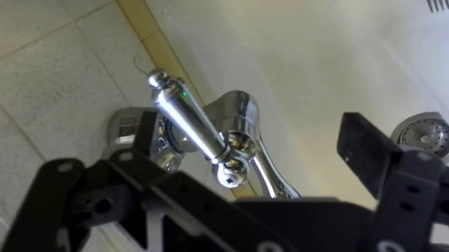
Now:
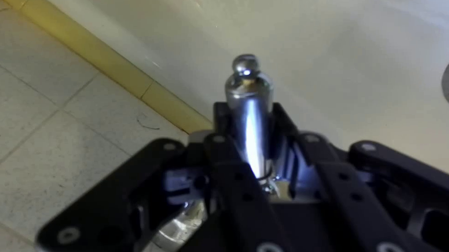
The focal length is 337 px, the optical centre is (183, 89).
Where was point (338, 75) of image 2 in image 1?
[314, 90]
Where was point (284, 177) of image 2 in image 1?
moved
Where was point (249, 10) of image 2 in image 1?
[267, 0]
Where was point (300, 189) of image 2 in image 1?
on the gripper
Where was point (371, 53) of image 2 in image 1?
[350, 83]
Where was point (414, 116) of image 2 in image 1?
hidden
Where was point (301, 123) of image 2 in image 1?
[264, 118]
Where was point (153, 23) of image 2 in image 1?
out of view
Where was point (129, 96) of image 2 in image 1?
[133, 35]
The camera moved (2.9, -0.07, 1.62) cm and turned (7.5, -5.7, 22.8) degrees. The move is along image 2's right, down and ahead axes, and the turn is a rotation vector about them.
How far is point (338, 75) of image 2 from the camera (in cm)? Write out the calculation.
Match in image 1: (314, 90)
Lens distortion: small
With the camera's turn undone = (314, 90) rotated by (-7.5, 5.7, -22.8) degrees = (352, 74)
Disparity in x = 352 - 338 = 14 px
Pixels from centre = 352 - 183 = 169 px
Depth = (focal length * move right - pixels from centre * move ahead) / disparity = (337 * 2.9 - 169 * 1.62) / 14 = (977.3 - 273.78) / 14 = 703.52 / 14 = 50.3 cm
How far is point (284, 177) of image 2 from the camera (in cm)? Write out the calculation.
Match in image 1: it moved, so can't triangulate
Depth by eye ~ 14.0 cm
